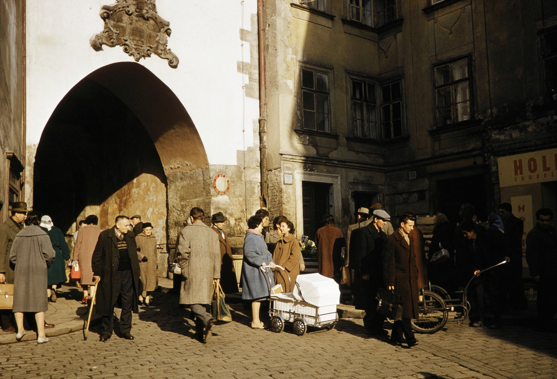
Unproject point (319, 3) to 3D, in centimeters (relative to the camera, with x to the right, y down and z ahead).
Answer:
(115, -521, 1651)

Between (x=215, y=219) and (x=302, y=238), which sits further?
(x=302, y=238)

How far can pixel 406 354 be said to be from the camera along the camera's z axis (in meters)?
6.79

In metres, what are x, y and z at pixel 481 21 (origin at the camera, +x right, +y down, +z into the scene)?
(5.14, -4.27, 15.01)

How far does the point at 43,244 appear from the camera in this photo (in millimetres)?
7809

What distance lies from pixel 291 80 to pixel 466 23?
4.76 metres

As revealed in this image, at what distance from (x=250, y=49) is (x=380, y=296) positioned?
9.45 m

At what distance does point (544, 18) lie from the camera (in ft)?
45.1

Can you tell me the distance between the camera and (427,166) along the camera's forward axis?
1621 cm

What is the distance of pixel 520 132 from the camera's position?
1408cm

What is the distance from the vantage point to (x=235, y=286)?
396 inches

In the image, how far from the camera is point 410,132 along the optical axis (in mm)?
16711

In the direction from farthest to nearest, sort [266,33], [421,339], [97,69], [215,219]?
[266,33], [97,69], [215,219], [421,339]

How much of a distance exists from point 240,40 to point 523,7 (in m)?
6.93

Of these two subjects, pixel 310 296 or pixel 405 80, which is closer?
pixel 310 296

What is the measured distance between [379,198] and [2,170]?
35.6ft

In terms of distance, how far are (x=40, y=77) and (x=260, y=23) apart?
19.3 feet

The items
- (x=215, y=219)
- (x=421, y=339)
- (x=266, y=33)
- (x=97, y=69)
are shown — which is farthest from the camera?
(x=266, y=33)

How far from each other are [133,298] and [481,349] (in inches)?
179

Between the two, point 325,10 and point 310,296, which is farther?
point 325,10

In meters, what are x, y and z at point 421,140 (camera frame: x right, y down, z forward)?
(3.97, -1.37, 16.38)

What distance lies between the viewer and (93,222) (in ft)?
36.3

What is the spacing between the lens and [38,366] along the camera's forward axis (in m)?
6.25
